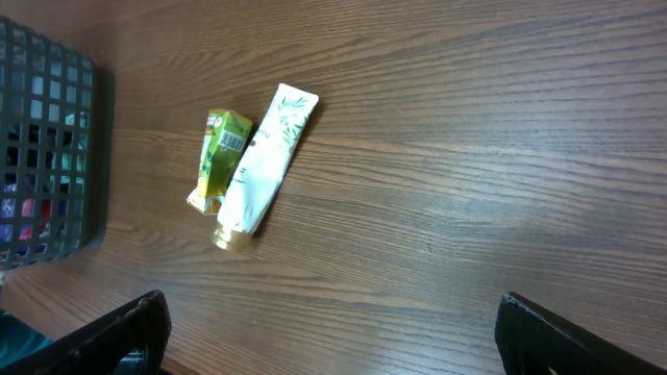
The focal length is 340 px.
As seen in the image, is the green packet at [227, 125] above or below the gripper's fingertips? Above.
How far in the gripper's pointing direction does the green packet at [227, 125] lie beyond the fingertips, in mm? 339 mm.
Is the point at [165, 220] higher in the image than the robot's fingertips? Yes.
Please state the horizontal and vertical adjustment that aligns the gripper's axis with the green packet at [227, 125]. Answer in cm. 12.9 cm to the left; 3.4 cm down.
